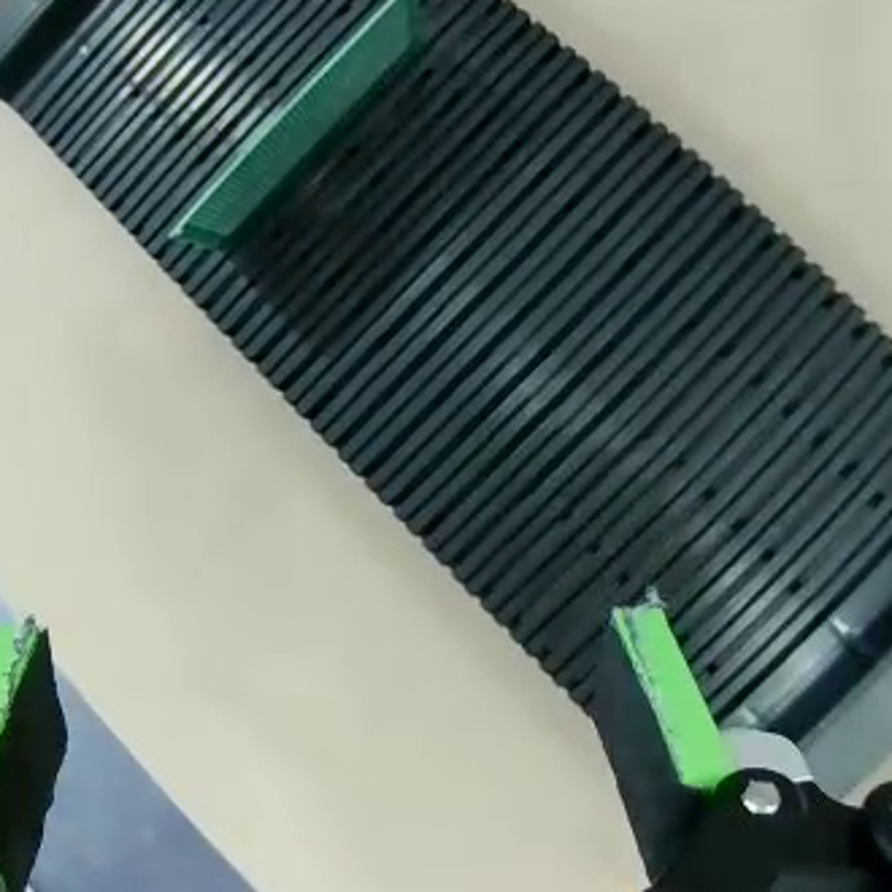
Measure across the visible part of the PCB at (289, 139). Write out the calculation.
Actual size ≈ 12.2 cm
Endpoints: (192, 244), (417, 4)
Size in the image = √((417 − 192)² + (244 − 4)²) = 329 px
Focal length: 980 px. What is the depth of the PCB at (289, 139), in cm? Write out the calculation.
Depth = focal length × actual size / size in the image = 980 × 12.2 / 329 = 36.3 cm
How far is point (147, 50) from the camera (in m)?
0.42
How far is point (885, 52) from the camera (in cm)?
35.2
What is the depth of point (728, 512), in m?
0.33
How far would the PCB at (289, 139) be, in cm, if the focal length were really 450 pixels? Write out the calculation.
Depth = focal length × actual size / size in the image = 450 × 12.2 / 329 = 16.7 cm
